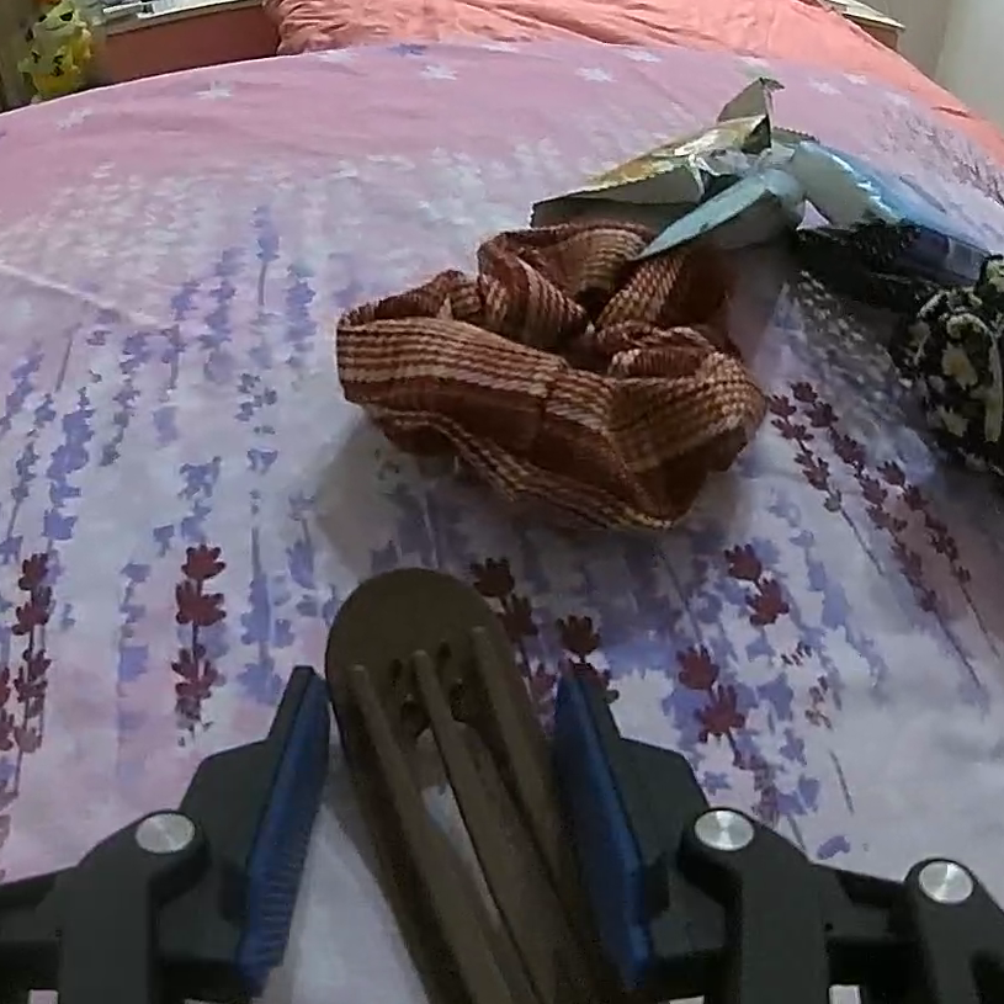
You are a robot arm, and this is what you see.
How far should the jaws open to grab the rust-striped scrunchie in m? 0.074m.
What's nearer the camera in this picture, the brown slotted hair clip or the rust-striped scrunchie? The brown slotted hair clip.
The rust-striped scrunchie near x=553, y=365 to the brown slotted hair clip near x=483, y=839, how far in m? 0.081m.
